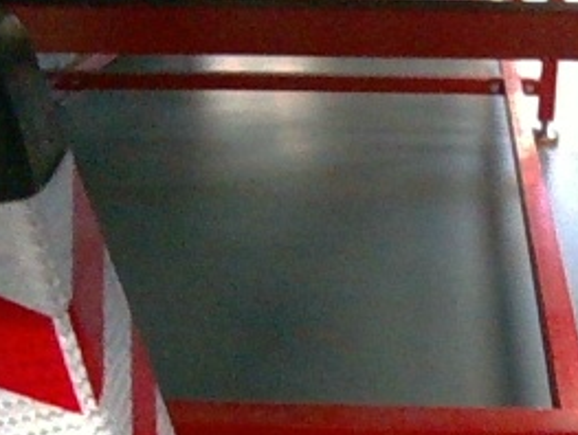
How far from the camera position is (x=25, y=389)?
55.8 cm

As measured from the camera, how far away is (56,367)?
0.56m

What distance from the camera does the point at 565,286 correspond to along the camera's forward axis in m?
1.14

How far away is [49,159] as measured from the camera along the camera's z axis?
0.57m

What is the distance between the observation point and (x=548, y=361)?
100.7 cm

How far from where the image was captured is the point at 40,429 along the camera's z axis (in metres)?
0.56

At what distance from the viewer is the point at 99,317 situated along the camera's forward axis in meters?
0.62

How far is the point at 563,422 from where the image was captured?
0.88 metres

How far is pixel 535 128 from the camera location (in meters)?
2.04
